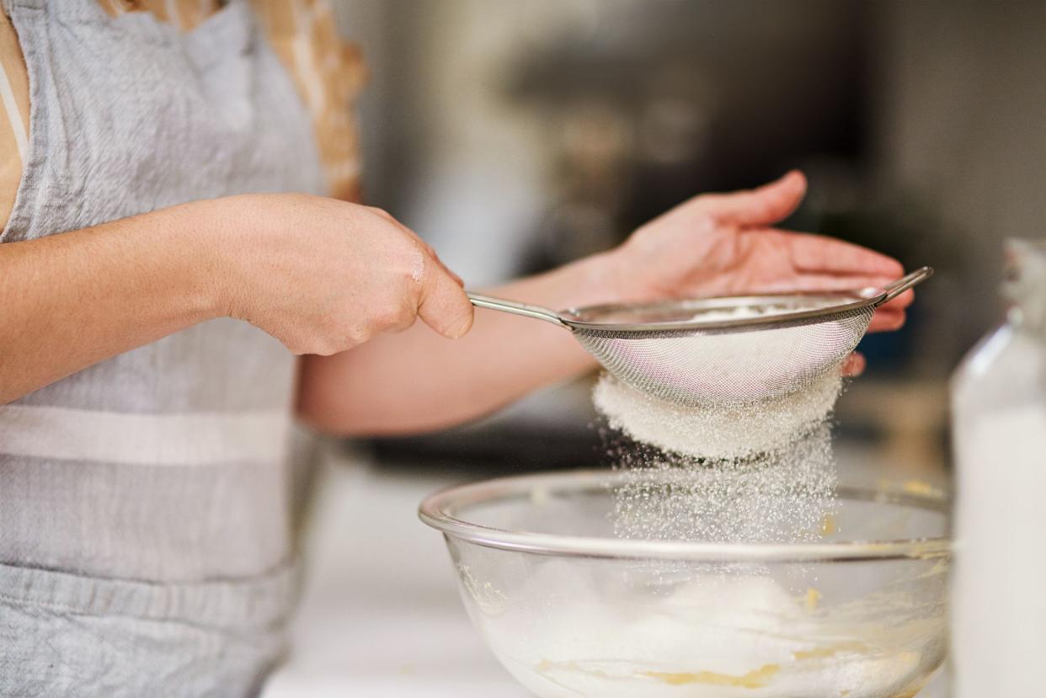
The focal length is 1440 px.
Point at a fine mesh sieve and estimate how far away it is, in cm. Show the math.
Location: (723, 339)
Endpoints: (475, 305), (930, 274)
Size in pixels = sqrt((930 - 475)**2 + (305 - 274)**2) = 456 px
Actual size ~ 20.0 cm
Distance = focal length * actual size / size in pixels = 1440 * 20.0 / 456 = 63.2 cm
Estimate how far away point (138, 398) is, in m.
0.66
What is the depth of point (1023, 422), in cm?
52.2
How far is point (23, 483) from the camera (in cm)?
62.4
